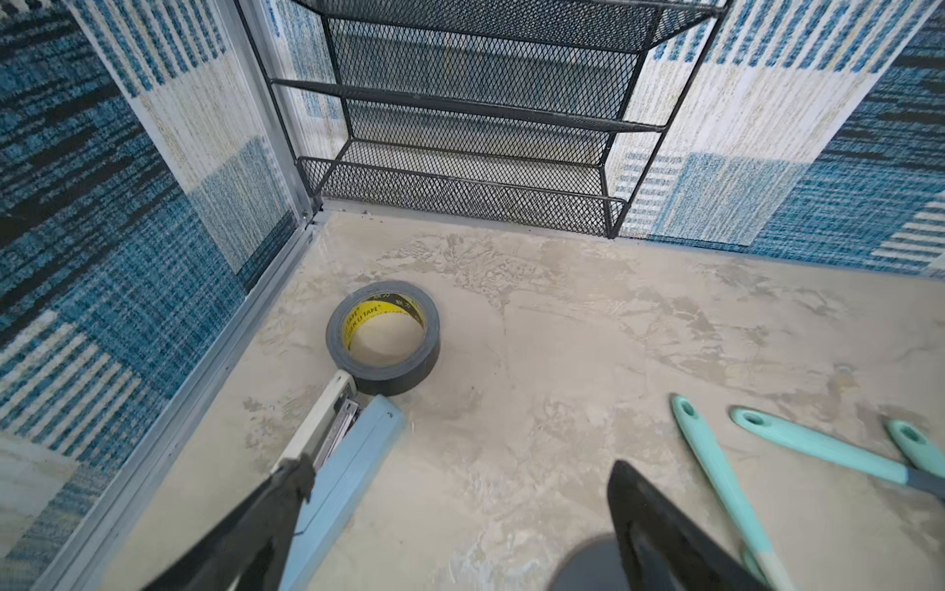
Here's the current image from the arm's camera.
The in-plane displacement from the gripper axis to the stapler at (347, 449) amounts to 0.078 m to the left and 0.114 m down.
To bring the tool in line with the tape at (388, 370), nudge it left.
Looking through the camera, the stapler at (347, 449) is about 0.235 m away.
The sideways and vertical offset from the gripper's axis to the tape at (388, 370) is 0.058 m to the left and 0.097 m down.
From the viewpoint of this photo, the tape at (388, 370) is 0.280 m away.
